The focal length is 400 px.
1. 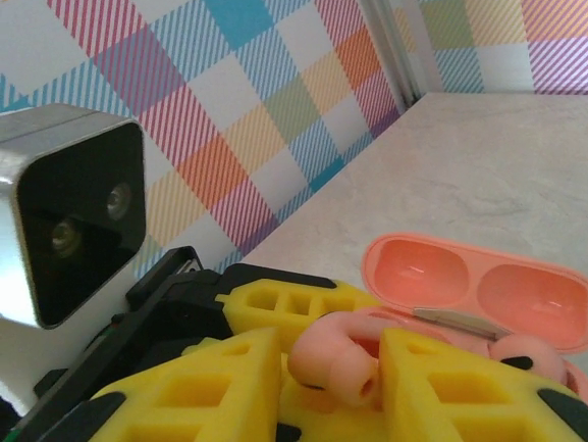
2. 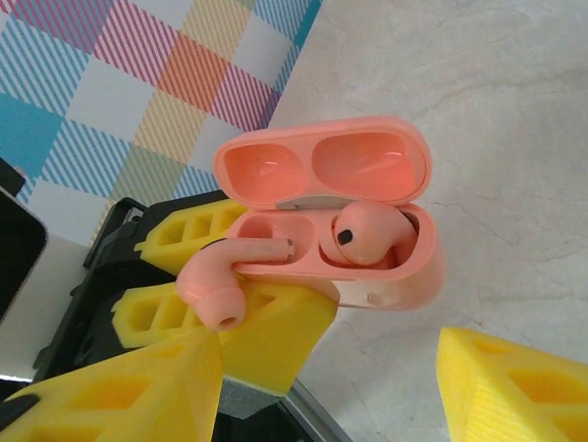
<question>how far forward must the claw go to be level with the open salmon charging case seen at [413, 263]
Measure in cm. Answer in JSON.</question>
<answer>{"estimate_cm": 0.6}</answer>
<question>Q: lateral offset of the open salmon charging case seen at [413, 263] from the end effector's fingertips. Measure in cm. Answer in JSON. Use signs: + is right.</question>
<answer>{"right_cm": 1.9}</answer>
